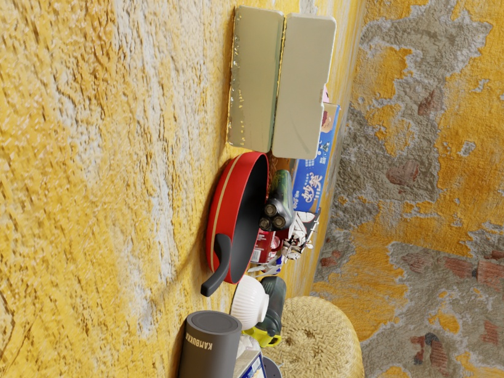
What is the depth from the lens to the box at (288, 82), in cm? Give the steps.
Edge pixels: (295, 13), (276, 157)
True size parallel to the image plane: about 19.6 cm
Size in the image = sqrt((295 - 276)^2 + (157 - 13)^2) = 145 px
Focal length: about 570 px
Depth = focal length * true size / size in the image = 570 * 19.6 / 145 = 77.0 cm
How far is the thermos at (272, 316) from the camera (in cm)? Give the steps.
Edge pixels: (282, 279), (260, 345)
True size parallel to the image plane: about 16.3 cm
Size in the image = sqrt((282 - 260)^2 + (345 - 279)^2) = 70 px
Depth = focal length * true size / size in the image = 570 * 16.3 / 70 = 132.7 cm
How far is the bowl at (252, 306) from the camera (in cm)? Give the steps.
Edge pixels: (256, 279), (242, 330)
True size parallel to the image plane: about 11.1 cm
Size in the image = sqrt((256 - 242)^2 + (330 - 279)^2) = 53 px
Depth = focal length * true size / size in the image = 570 * 11.1 / 53 = 119.4 cm
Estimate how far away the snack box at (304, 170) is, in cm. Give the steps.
Edge pixels: (325, 102), (301, 212)
True size parallel to the image plane: about 21.6 cm
Size in the image = sqrt((325 - 301)^2 + (212 - 102)^2) = 113 px
Depth = focal length * true size / size in the image = 570 * 21.6 / 113 = 109.0 cm
